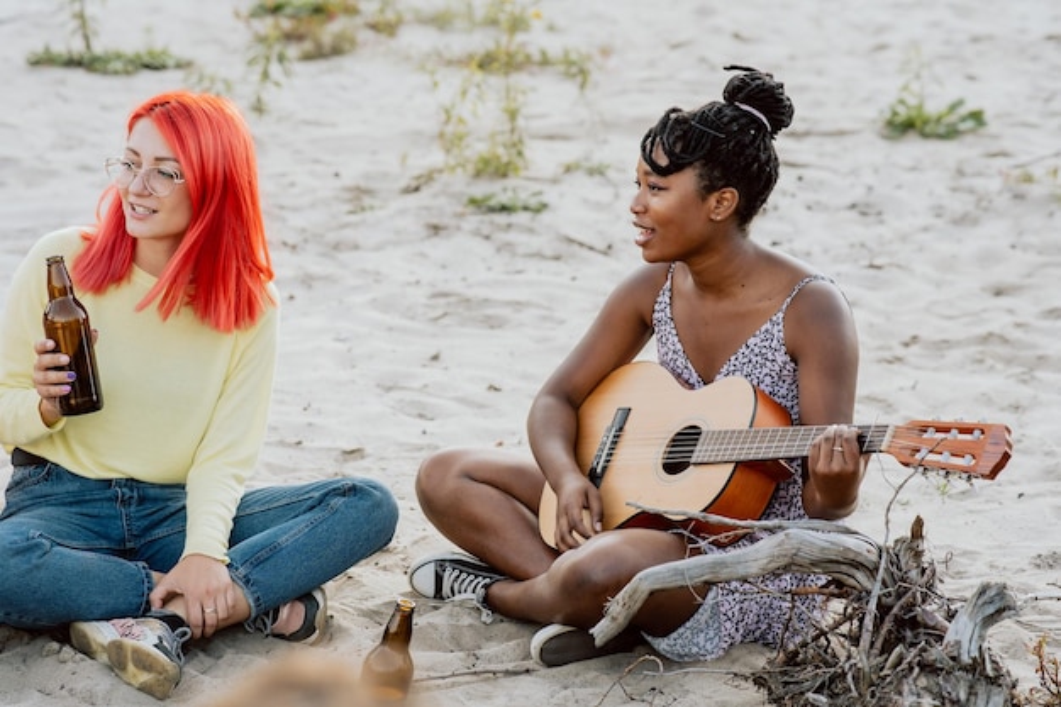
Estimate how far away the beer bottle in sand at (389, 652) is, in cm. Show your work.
Edge pixels: (399, 598), (396, 701)
True size ≈ 23.4 cm
Size in the image = √((399 − 396)² + (701 − 598)²) = 103 px
Focal length ≈ 2970 px
Depth = focal length × true size / size in the image = 2970 × 23.4 / 103 = 674.7 cm
